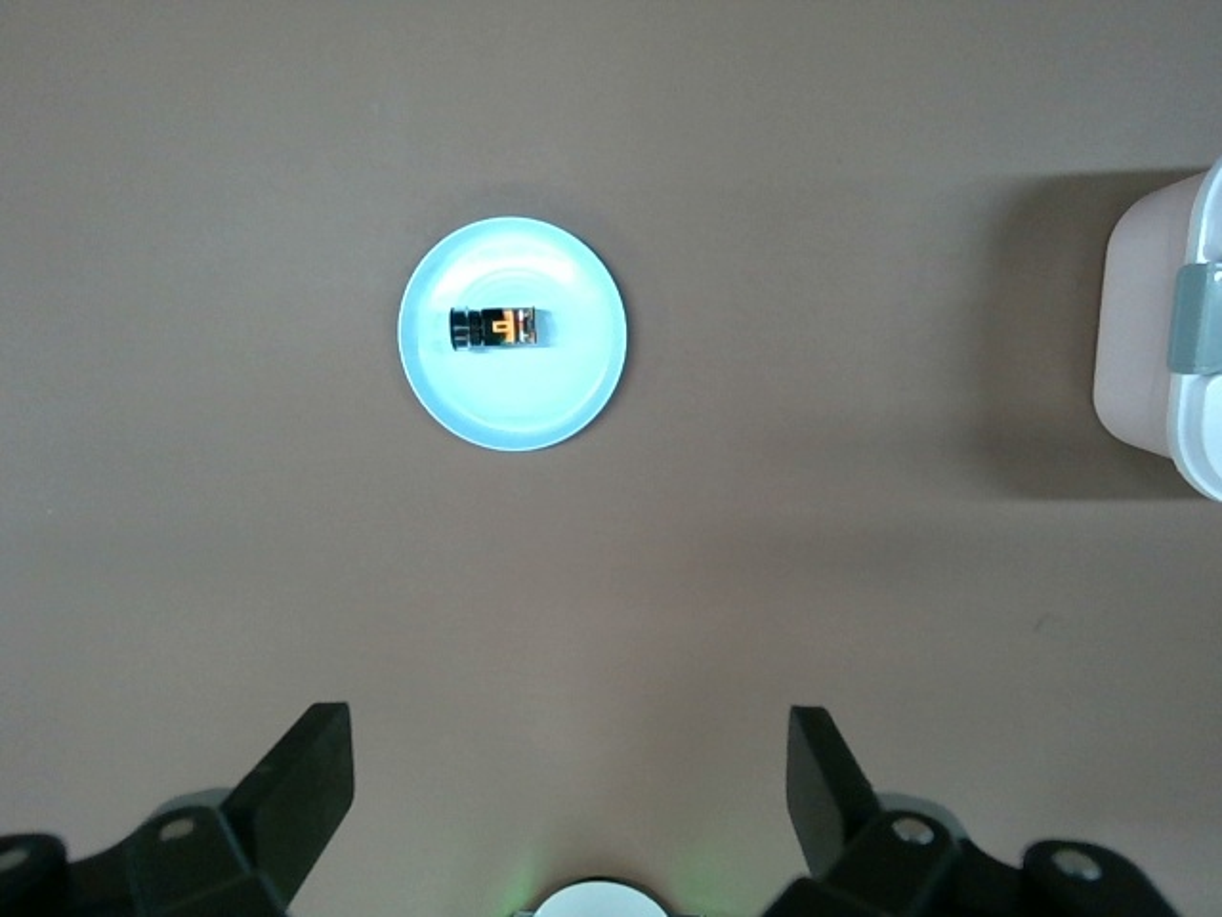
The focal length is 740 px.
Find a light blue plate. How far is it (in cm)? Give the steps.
Pixel: (516, 400)
Opposite edges: (512, 218), (512, 449)
Size in the image = 449 - 218 = 231 px
Physical size ≈ 18.5 cm
Distance from the camera = focal length · physical size / size in the image = 740 · 18.5 / 231 = 59.3 cm
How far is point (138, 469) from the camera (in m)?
0.65
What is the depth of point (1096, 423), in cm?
60.1
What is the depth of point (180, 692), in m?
0.69
